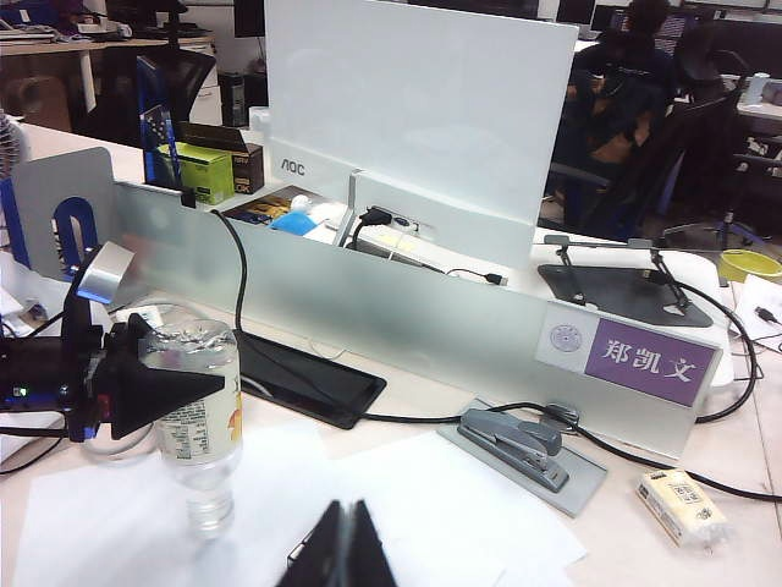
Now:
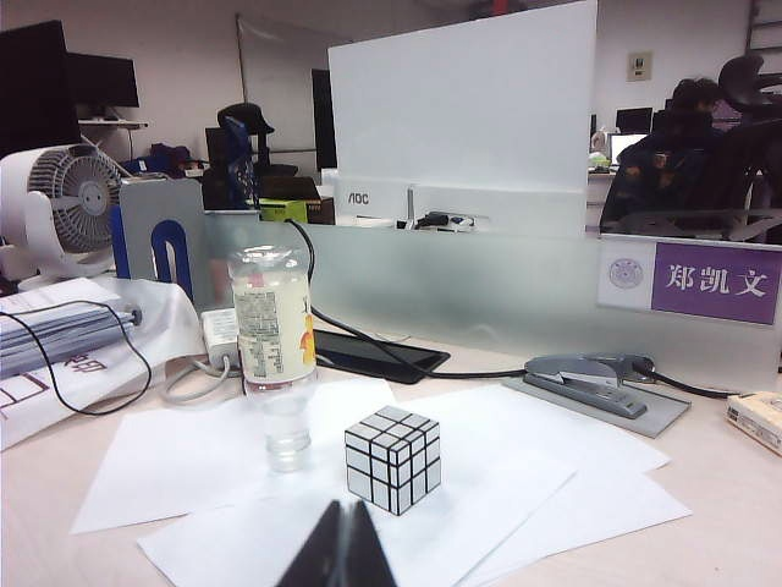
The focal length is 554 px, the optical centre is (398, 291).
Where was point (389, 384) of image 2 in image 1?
[321, 433]
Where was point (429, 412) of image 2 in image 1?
[365, 477]
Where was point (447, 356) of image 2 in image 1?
[383, 385]
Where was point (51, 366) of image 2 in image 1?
out of view
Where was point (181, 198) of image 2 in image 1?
[88, 171]
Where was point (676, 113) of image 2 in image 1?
[620, 33]
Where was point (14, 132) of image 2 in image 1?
out of view
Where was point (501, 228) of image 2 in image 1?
[446, 240]
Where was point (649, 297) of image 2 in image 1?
[584, 363]
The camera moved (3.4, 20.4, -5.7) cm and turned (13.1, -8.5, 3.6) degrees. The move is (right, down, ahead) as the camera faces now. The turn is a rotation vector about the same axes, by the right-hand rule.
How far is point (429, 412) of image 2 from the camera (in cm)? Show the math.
Match in image 1: (365, 477)
Lens distortion: small
With the camera's turn undone = (365, 477) rotated by (-13.1, 8.5, -3.6) degrees = (466, 633)
Disparity in y = 633 − 412 = 221 px
Pixels from centre = 633 − 291 = 342 px
Depth = (focal length × move down − pixels from centre × move ahead) ÷ disparity = (554 × 20.4 − 342 × (-5.7)) ÷ 221 = (11301.6 − (-1949.4)) ÷ 221 = 13251 ÷ 221 = 60.0 cm
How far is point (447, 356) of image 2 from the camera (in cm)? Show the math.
Match in image 1: (383, 385)
Lens distortion: small
With the camera's turn undone = (383, 385) rotated by (-13.1, 8.5, -3.6) degrees = (478, 523)
Disparity in y = 523 − 356 = 167 px
Pixels from centre = 523 − 291 = 232 px
Depth = (focal length × move down − pixels from centre × move ahead) ÷ disparity = (554 × 20.4 − 232 × (-5.7)) ÷ 167 = (11301.6 − (-1322.4)) ÷ 167 = 12624 ÷ 167 = 75.6 cm
